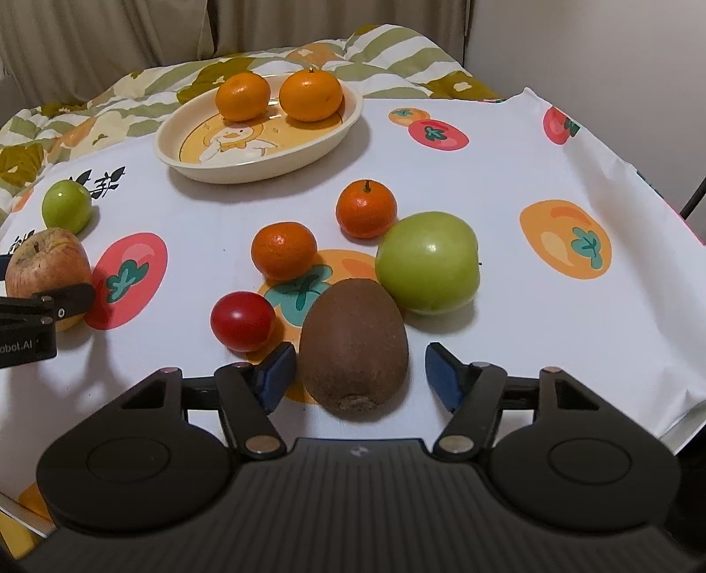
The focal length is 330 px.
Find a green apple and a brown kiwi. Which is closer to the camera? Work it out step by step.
Green apple: at (427, 269), depth ~ 14.9 cm
Brown kiwi: at (354, 353), depth ~ 11.7 cm
Comparison: 11.7 < 14.9
Closer to the camera: brown kiwi
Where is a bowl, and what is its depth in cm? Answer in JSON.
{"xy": [207, 148], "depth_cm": 27.7}
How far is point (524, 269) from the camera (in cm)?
19.9
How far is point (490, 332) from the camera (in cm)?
17.2
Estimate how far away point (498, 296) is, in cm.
18.7
